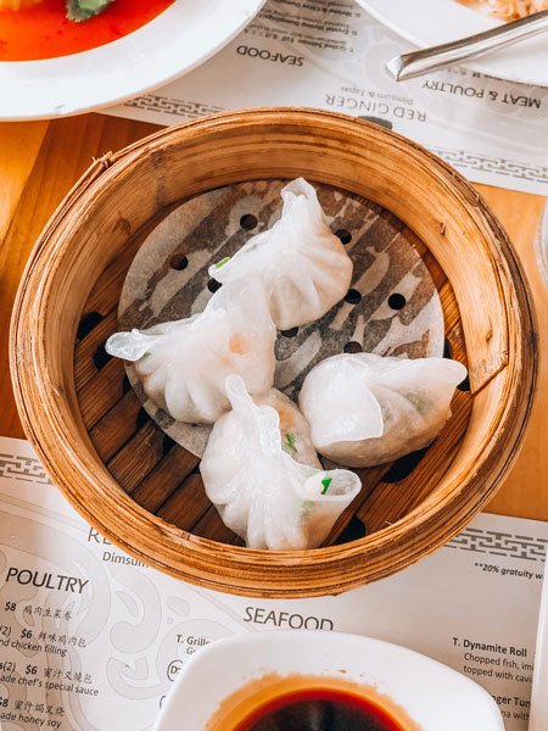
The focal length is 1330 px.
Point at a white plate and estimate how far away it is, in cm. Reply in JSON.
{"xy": [329, 659], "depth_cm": 45.2}
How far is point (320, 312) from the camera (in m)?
0.49
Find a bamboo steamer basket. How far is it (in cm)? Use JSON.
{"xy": [102, 394], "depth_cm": 47.8}
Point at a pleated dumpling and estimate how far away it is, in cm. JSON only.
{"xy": [203, 353], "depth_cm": 47.3}
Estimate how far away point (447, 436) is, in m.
0.47
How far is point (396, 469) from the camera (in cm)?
47.7
